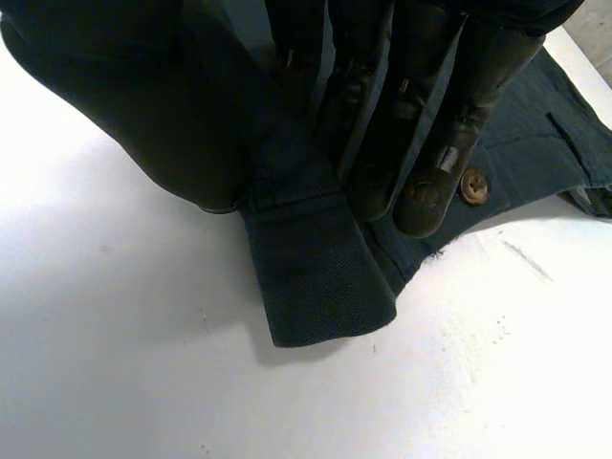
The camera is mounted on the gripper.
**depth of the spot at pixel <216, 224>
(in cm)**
13.1 cm.

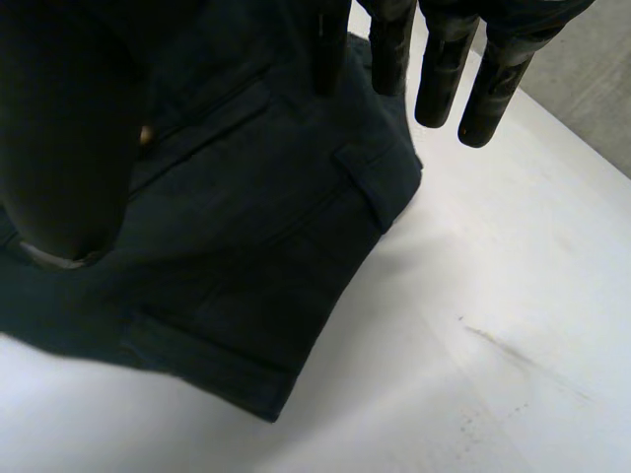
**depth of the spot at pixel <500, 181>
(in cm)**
35.2 cm.

